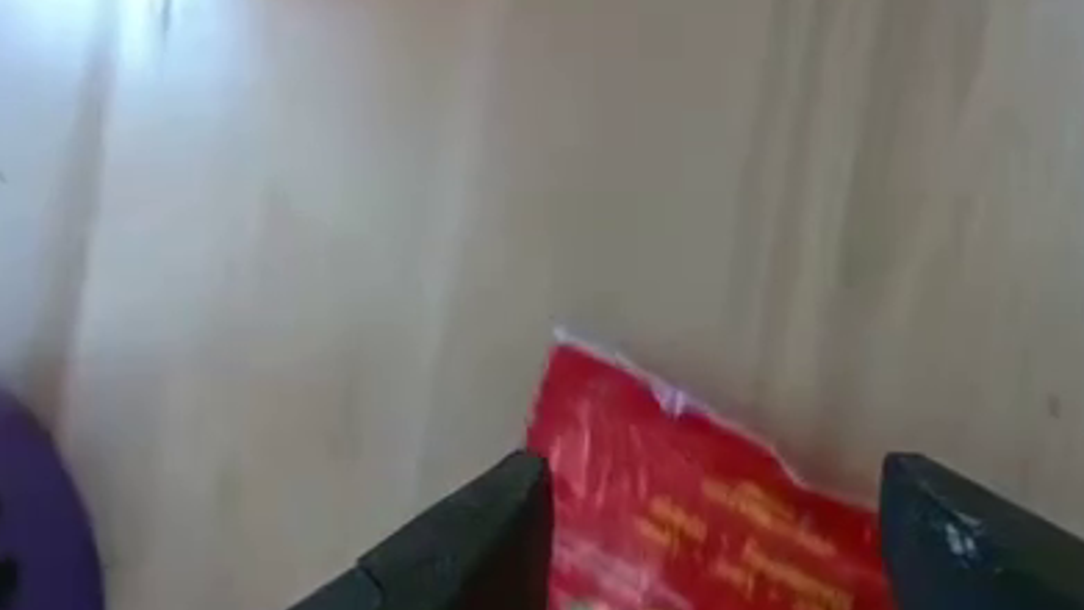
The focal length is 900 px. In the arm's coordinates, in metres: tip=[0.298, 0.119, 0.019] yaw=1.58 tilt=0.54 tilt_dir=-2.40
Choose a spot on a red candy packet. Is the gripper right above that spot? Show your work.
Red candy packet: at (708, 600)
Spot straight below the gripper: (762, 485)
Gap right in the image: about -0.007 m
Gap up in the image: about -0.016 m
Image right, in the arm's axes = (cos(yaw), sin(yaw)) = (cos(1.58), sin(1.58)) = (-0.009, 1.000)
Image up, in the arm's axes = (-sin(yaw), cos(yaw)) = (-1.000, -0.009)
Move = gap right * image right + gap up * image up = -0.007 * (-0.009, 1.000) + (-0.016) * (-1.000, -0.009) = (0.016, -0.007) m
New position = tip + move = (0.298, 0.119) + (0.016, -0.007) = (0.314, 0.112) m
Distance to move = sqrt(0.016^2 + (-0.007)^2) = 0.017 m
Lined up (within 0.02 m)? 0.017 < 0.02, so yes
